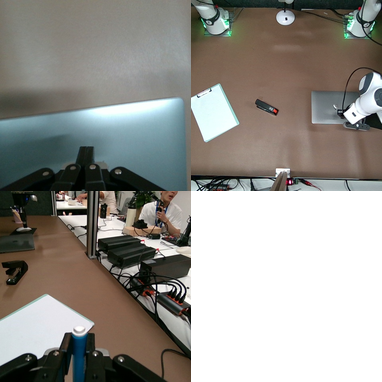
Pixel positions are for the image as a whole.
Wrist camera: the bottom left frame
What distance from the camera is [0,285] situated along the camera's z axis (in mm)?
578

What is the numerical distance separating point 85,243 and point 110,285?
19.60 inches

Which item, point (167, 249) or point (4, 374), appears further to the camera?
point (167, 249)

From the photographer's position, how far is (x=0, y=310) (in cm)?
46.7

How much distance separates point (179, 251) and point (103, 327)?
0.777 meters

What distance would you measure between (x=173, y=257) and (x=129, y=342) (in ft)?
1.545

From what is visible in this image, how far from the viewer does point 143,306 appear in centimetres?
52.5

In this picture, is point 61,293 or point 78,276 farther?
point 78,276

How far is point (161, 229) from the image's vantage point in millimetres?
1286

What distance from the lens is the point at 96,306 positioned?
1.662ft

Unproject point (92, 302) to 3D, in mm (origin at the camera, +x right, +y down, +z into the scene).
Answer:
(-12, 56, 519)

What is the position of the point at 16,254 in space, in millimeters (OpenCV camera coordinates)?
(-432, -174, 821)

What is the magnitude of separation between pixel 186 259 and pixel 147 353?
1.576 feet

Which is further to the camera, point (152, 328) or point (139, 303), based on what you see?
point (139, 303)

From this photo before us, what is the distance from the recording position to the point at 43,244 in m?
0.967

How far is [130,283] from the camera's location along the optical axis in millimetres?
605

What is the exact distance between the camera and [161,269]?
62.5cm
